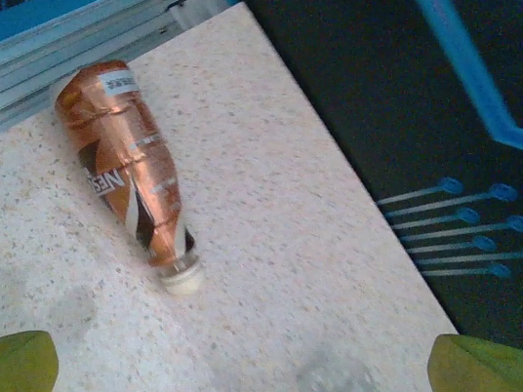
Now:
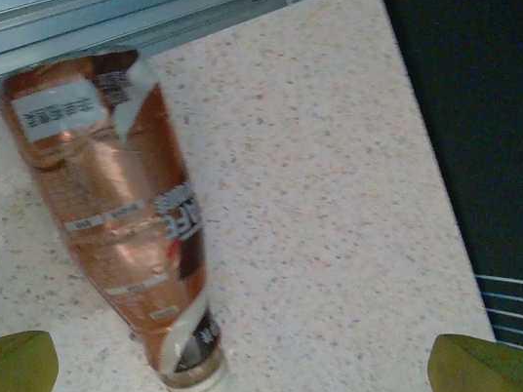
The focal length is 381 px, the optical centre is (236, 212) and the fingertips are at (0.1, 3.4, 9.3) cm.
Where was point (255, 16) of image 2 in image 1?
[163, 43]
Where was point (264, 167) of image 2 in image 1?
[190, 143]
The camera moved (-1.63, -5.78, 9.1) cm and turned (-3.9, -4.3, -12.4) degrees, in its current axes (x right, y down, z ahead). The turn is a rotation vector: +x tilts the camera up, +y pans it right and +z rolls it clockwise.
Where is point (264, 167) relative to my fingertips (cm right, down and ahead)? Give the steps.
Match in image 1: (190, 143)
Lens distortion: small
Without the rotation = (190, 143) rotated by (3.9, 4.3, 12.4) degrees = (237, 111)
Parallax in y = 111 - 167 = -56 px
Pixels from centre = 111 - 212 = -101 px
Depth = (focal length * move down - pixels from centre * move ahead) / parallax = (381 * (-5.78) - (-101) * 9.1) / (-56) = (-2202.18 - (-919.1)) / (-56) = -1283.08 / (-56) = 22.9 cm
Right of the camera = (x - centre x) * depth / focal length = (264 - 236) * 22.9 / 381 = 1.7 cm
Down from the camera = (y - centre y) * depth / focal length = (167 - 212) * 22.9 / 381 = -2.7 cm
From the fingertips = (right, down, depth) - fingertips = (1.7, -2.7, 22.9) - (0.1, 3.4, 9.3) = (1.6, -6.1, 13.6) cm
Between the fingers? no
